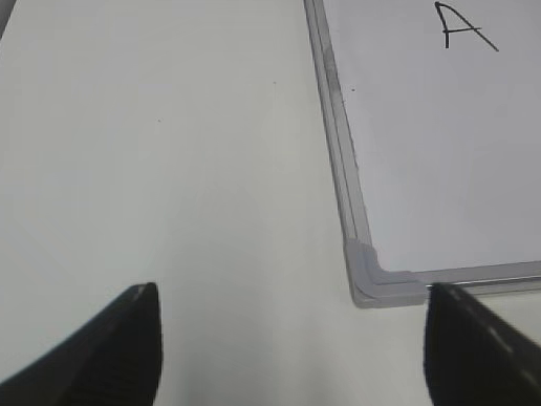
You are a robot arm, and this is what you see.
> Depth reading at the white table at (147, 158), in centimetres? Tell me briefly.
Close to 45.6 centimeters.
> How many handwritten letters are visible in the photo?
One letter.
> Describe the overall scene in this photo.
A whiteboard with a grey frame and a rounded corner lies on a plain, pale surface. A black mark resembling a letter A is drawn near the top of the board. Two dark gripper fingers show at the bottom corners of the view.
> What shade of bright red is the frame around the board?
The frame is grey, not red.
